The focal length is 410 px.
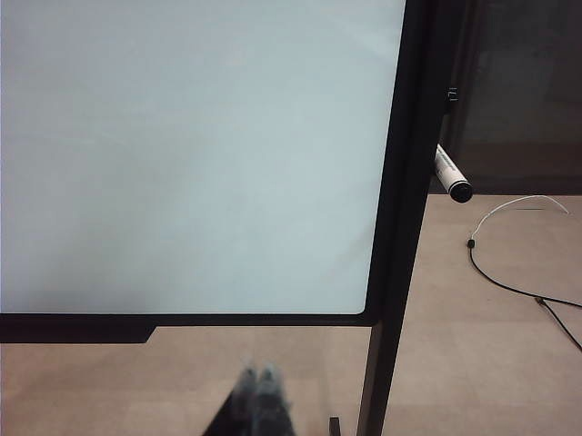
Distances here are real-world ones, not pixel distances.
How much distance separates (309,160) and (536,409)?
1.070 metres

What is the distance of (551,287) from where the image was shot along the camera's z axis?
4.777ft

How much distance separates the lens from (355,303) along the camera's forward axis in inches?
16.69

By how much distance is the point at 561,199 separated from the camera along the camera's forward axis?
2036 millimetres

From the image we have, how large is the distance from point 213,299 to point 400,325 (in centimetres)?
19.3

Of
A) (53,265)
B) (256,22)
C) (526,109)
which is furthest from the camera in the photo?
(526,109)

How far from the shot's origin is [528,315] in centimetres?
133.8

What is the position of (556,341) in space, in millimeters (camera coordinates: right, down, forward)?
(783, 374, 1246)

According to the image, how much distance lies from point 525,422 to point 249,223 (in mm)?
1017

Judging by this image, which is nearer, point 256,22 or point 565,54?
point 256,22

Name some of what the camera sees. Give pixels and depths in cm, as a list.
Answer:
- pen [450, 175]: 33.0 cm

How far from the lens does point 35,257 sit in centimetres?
39.9

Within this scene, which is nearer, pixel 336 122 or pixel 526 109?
pixel 336 122

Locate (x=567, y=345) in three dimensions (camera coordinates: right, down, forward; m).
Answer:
(0.806, 0.383, 1.229)

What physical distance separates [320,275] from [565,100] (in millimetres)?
1923

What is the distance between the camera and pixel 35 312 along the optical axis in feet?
1.410

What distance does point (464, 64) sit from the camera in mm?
1752

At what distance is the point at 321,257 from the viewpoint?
397 millimetres
